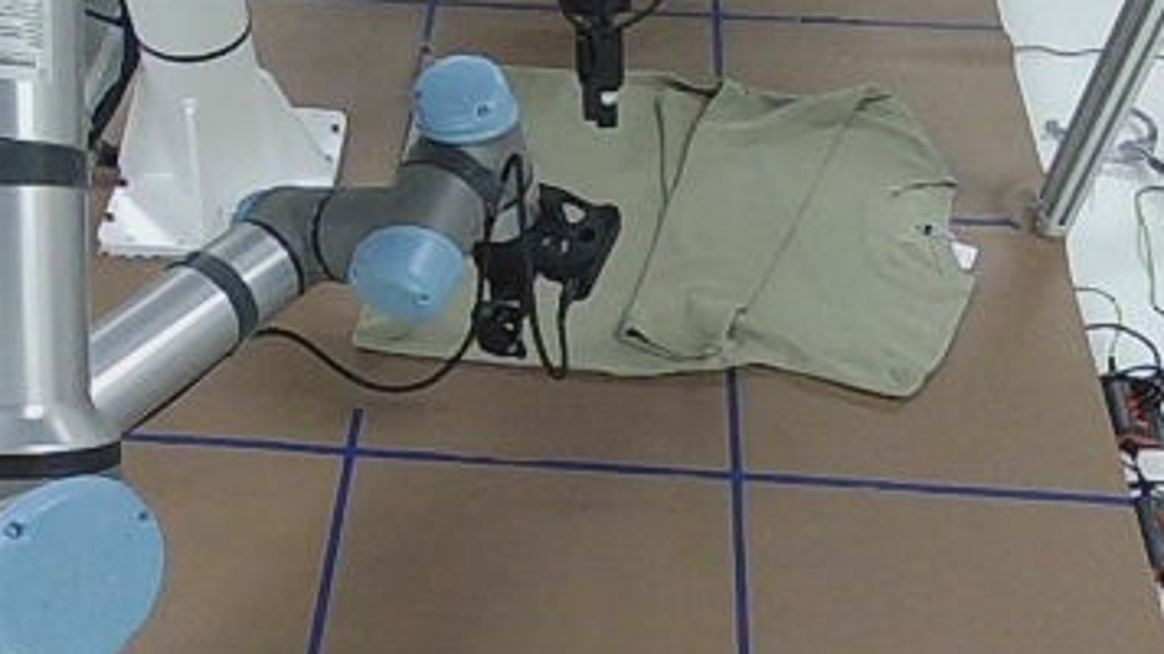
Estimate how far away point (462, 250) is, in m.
0.898
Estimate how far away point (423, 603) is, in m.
1.151
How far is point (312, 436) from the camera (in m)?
1.264
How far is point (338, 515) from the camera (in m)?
1.210
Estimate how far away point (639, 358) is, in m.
1.320
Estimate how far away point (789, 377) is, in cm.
130.9
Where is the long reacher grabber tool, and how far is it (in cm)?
(1139, 148), 167.9 cm
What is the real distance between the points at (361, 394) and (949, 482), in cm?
62.0
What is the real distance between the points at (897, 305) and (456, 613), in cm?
63.2
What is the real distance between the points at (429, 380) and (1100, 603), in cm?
70.5
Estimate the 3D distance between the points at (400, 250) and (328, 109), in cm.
76.2
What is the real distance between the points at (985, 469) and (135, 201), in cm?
101.2
